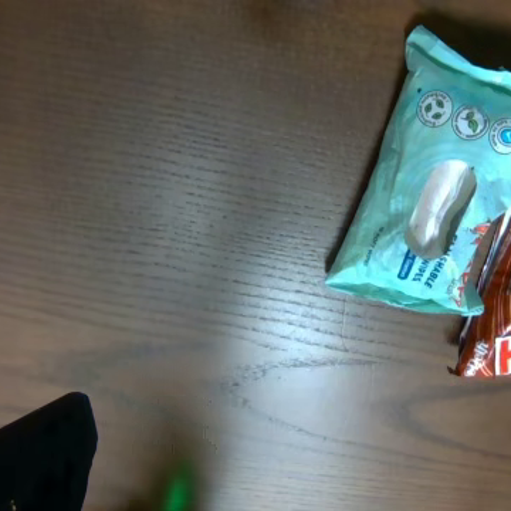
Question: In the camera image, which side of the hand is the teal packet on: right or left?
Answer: right

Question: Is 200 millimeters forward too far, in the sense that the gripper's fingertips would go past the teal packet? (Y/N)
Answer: Y

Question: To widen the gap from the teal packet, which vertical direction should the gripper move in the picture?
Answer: down

